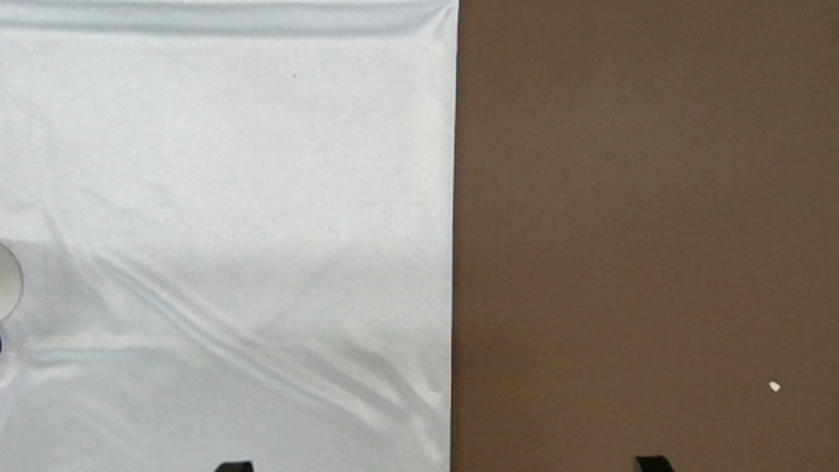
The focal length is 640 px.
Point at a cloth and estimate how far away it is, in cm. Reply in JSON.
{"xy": [211, 169], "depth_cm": 59.9}
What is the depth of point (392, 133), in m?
0.59
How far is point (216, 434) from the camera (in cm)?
61.4
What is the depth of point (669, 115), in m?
0.58
